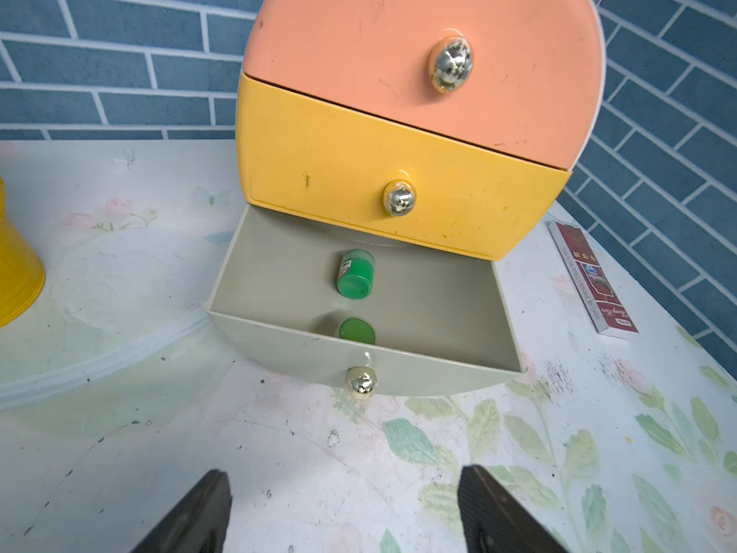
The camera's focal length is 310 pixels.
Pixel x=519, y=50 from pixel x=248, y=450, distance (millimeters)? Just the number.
290
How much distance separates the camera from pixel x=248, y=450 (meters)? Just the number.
0.220
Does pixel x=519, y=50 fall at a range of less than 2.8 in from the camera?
no
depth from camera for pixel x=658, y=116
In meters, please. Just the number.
0.534
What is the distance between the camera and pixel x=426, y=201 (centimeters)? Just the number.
23.2
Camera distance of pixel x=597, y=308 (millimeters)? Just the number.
436
